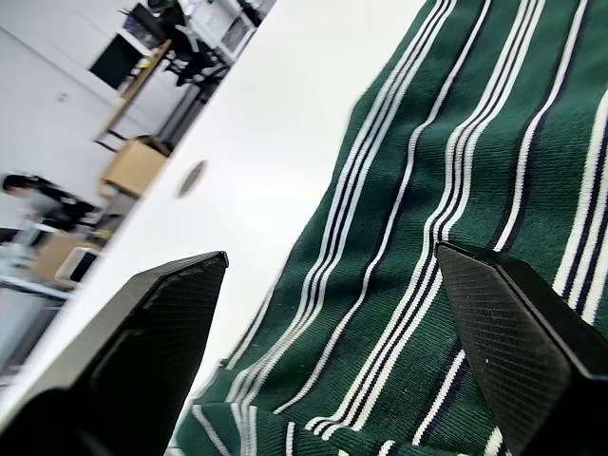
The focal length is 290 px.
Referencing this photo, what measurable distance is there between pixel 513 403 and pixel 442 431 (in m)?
0.028

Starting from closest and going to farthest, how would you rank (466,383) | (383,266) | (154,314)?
1. (154,314)
2. (466,383)
3. (383,266)

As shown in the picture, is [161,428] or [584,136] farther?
[584,136]

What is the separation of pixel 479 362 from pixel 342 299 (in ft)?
0.192

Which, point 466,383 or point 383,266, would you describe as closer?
point 466,383

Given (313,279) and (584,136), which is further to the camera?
(313,279)

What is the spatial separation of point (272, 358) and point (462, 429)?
0.252ft

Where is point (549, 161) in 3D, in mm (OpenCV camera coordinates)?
(76, -27, 93)

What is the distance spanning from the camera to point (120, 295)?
0.064 m

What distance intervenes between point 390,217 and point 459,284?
0.051m

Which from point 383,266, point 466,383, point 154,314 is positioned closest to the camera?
point 154,314

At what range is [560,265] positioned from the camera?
3.32 inches

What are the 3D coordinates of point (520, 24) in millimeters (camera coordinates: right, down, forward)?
(102, -109, 140)

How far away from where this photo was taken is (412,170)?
130 mm

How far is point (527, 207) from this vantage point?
9.5cm

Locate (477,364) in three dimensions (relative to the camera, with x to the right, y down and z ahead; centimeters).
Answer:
(4.3, 3.2, 7.6)

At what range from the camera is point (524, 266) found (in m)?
0.068

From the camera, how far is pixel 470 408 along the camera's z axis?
8.2 cm

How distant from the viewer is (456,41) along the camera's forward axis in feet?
0.516

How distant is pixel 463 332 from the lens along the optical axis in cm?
8.1

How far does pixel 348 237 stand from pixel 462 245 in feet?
0.190

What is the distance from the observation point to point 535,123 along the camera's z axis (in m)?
0.101

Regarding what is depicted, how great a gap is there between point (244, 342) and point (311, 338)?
0.049 meters
